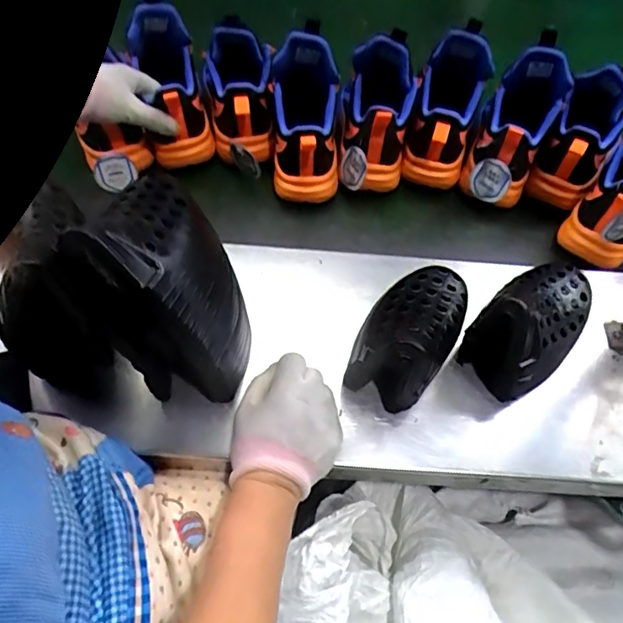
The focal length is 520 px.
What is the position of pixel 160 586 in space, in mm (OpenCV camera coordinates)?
(-108, 195, 372)

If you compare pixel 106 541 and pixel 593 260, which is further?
pixel 593 260

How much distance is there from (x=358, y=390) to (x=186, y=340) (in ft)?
0.583

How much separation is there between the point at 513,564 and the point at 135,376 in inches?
18.43

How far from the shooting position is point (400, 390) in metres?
0.457

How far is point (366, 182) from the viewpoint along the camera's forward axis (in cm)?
66.3

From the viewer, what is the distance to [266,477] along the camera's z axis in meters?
0.415

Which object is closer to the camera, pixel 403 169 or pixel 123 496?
pixel 123 496

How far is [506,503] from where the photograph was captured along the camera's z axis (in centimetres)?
71.3

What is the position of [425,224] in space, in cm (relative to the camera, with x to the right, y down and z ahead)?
(14.5, -11.2, 66.8)

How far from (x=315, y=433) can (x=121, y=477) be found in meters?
0.155

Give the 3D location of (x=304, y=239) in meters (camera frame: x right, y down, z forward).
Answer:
(-0.008, -0.089, 0.641)

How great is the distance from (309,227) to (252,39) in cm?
24.0

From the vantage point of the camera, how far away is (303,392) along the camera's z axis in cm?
43.9

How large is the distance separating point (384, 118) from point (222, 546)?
0.453m

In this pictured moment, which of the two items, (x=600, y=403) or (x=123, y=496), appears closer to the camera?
(x=123, y=496)

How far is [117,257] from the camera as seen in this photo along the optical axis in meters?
0.362

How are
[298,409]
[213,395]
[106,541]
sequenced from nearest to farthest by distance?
1. [106,541]
2. [298,409]
3. [213,395]

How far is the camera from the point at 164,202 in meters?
0.433

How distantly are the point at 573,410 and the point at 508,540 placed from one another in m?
0.223

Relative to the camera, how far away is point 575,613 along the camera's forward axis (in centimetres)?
57.6

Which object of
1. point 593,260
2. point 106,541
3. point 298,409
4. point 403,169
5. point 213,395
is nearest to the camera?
point 106,541

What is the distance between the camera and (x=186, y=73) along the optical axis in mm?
646
